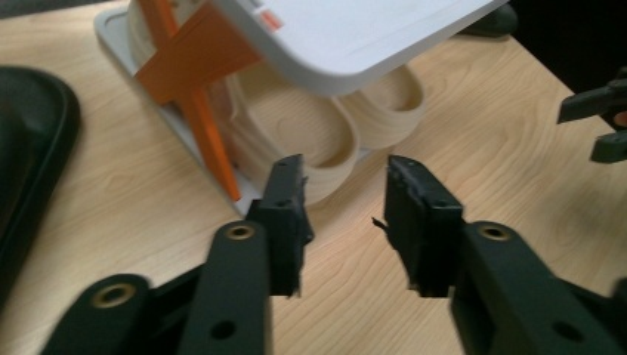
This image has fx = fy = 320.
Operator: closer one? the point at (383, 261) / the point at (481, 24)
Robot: the point at (383, 261)
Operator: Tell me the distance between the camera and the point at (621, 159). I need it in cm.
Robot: about 24.4 cm
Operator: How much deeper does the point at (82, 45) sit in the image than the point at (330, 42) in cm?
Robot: about 16.8 cm
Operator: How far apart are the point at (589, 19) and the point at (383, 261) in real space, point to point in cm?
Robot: about 55.6 cm
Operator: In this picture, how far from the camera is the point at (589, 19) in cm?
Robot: about 51.4 cm
